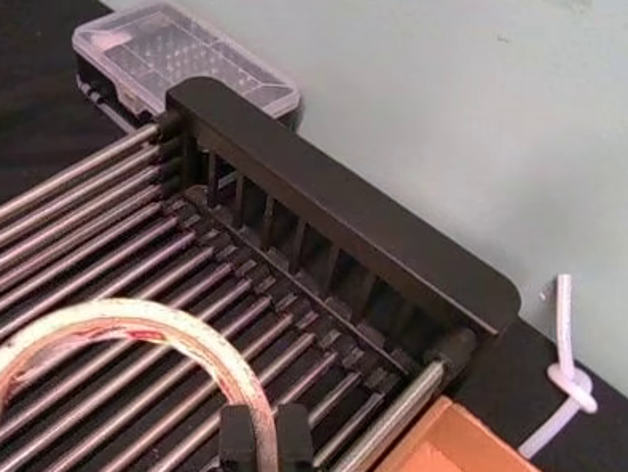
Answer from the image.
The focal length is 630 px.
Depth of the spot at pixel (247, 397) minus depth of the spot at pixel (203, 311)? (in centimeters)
-16.2 cm
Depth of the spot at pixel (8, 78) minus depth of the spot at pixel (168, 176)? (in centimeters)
10.0 cm
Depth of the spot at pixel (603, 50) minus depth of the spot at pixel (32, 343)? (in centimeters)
11.0 cm
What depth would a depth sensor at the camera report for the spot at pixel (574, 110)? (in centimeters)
31.3 cm
